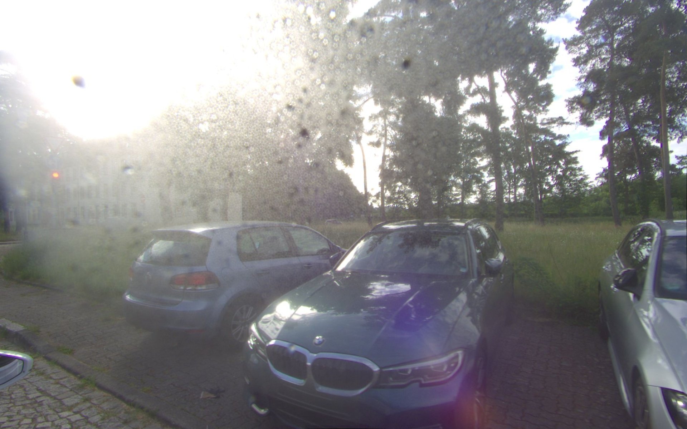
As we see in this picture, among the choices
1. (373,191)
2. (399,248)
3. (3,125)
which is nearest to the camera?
(399,248)

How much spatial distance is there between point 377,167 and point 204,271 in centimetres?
5060

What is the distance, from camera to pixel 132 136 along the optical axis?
1954 centimetres

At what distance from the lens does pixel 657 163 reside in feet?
135

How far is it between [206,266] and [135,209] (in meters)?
60.1

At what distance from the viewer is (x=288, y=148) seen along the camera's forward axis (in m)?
27.7

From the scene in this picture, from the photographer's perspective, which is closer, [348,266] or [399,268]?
[348,266]

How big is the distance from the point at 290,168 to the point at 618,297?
2110cm

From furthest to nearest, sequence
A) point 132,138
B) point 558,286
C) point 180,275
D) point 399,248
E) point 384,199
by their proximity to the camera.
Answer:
point 384,199 > point 132,138 > point 558,286 > point 399,248 > point 180,275

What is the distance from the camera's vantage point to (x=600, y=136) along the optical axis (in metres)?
42.5

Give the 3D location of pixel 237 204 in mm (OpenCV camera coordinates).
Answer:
(-19703, -2881, 64643)

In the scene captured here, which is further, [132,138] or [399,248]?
[132,138]

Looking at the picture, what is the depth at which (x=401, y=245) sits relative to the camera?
4600 mm

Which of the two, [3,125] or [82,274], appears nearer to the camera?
[82,274]

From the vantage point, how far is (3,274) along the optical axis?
9.78 meters

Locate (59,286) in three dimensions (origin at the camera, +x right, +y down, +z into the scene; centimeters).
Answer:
(-592, 131, 732)

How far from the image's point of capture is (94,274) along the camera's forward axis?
6923mm

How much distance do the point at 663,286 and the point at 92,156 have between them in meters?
22.4

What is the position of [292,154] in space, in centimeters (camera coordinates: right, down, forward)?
(-341, -425, 2338)

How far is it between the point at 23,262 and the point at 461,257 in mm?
11069

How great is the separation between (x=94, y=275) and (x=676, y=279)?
854 cm

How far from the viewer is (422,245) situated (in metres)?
3.80

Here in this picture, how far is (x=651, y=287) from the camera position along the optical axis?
8.11 feet
